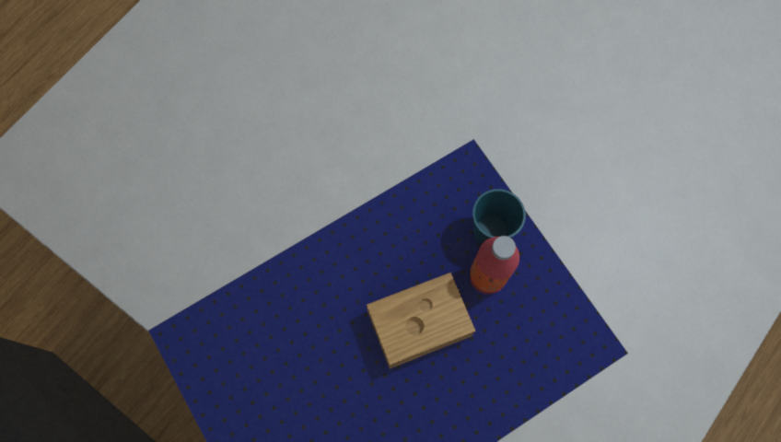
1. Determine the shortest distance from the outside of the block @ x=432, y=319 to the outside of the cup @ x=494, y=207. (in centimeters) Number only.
7.2
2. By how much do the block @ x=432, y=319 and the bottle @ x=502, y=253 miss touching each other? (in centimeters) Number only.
3.2
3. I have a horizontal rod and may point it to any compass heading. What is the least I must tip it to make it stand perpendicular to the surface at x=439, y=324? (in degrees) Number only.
90
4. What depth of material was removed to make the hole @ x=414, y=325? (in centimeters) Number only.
1.2
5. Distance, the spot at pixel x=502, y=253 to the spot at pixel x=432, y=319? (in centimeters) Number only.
16.1
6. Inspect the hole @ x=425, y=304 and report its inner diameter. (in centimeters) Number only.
2.0
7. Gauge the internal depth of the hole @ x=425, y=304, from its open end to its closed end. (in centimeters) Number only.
0.7
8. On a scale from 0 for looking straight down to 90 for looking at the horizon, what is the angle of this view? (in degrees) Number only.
18
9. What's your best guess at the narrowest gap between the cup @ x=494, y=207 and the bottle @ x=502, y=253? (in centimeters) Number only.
0.4
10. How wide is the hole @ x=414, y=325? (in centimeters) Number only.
2.7
